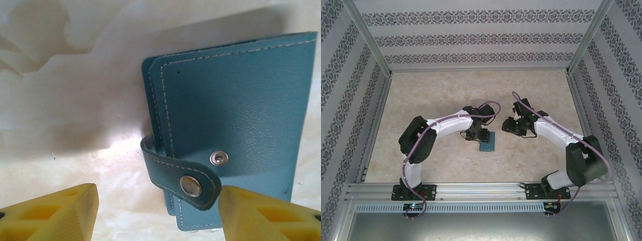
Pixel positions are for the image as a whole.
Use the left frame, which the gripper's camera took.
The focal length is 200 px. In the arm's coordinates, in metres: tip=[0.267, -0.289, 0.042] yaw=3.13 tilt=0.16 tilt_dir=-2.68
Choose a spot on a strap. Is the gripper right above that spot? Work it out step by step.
Strap: at (170, 173)
Going straight down, the gripper lands at: (158, 189)
Gap right in the image ≈ 0.005 m
Gap up in the image ≈ 0.013 m
Image right, in the arm's axes = (cos(yaw), sin(yaw)) = (cos(3.13), sin(3.13)) = (-1.000, 0.012)
Image up, in the arm's axes = (-sin(yaw), cos(yaw)) = (-0.012, -1.000)
Move = gap right × image right + gap up × image up = 0.005 × (-1.000, 0.012) + 0.013 × (-0.012, -1.000) = (-0.005, -0.013) m
Target = tip + move = (0.267, -0.289) + (-0.005, -0.013) = (0.262, -0.302) m
Length of the move = √((-0.005)² + (-0.013)²) = 0.014 m
Lined up (within 0.02 m)? 0.014 < 0.02, so yes
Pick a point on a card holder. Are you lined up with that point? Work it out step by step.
Card holder: at (235, 111)
Going straight down, the gripper lands at: (158, 189)
Gap right in the image ≈ 0.037 m
Gap up in the image ≈ 0.037 m
Image right, in the arm's axes = (cos(yaw), sin(yaw)) = (cos(3.13), sin(3.13)) = (-1.000, 0.012)
Image up, in the arm's axes = (-sin(yaw), cos(yaw)) = (-0.012, -1.000)
Move = gap right × image right + gap up × image up = 0.037 × (-1.000, 0.012) + 0.037 × (-0.012, -1.000) = (-0.037, -0.037) m
Target = tip + move = (0.267, -0.289) + (-0.037, -0.037) = (0.230, -0.326) m
Length of the move = √((-0.037)² + (-0.037)²) = 0.052 m
Lined up (within 0.02 m)? 0.052 ≥ 0.02, so no
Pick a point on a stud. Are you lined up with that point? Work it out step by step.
Stud: at (219, 158)
Going straight down, the gripper lands at: (158, 189)
Gap right in the image ≈ 0.032 m
Gap up in the image ≈ 0.012 m
Image right, in the arm's axes = (cos(yaw), sin(yaw)) = (cos(3.13), sin(3.13)) = (-1.000, 0.012)
Image up, in the arm's axes = (-sin(yaw), cos(yaw)) = (-0.012, -1.000)
Move = gap right × image right + gap up × image up = 0.032 × (-1.000, 0.012) + 0.012 × (-0.012, -1.000) = (-0.032, -0.012) m
Target = tip + move = (0.267, -0.289) + (-0.032, -0.012) = (0.235, -0.301) m
Length of the move = √((-0.032)² + (-0.012)²) = 0.034 m
Lined up (within 0.02 m)? 0.034 ≥ 0.02, so no
